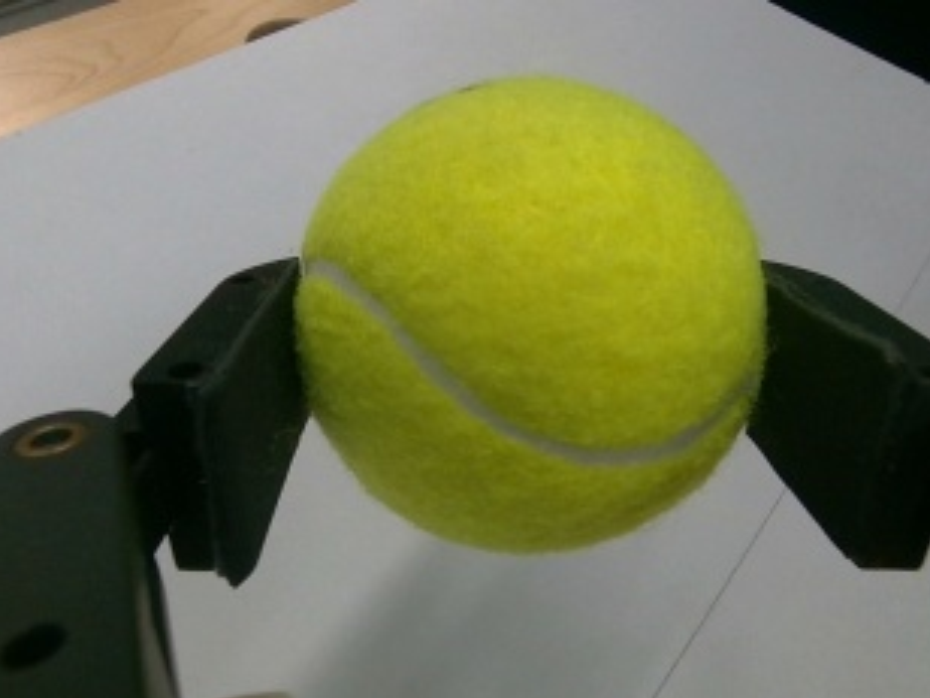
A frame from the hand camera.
What's the z-distance of the tennis ball from the camera? Answer: Around 3.1 inches.
How wide must the gripper open to fit around the tennis ball? Answer: Around 2.6 inches.
